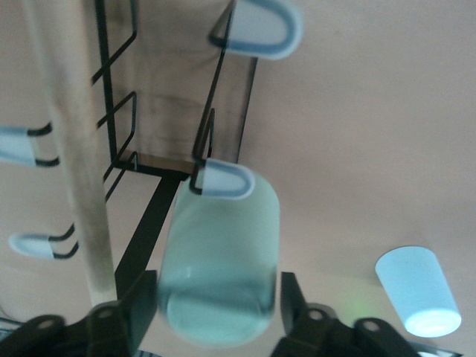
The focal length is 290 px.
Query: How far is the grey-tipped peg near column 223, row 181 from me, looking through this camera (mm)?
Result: 140mm
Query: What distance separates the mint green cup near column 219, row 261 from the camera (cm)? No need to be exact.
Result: 13cm
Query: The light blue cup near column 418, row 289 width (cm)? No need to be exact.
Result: 7cm
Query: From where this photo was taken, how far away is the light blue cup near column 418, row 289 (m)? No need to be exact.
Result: 0.32m
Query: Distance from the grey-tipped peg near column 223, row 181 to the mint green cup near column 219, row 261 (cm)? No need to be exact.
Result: 4cm
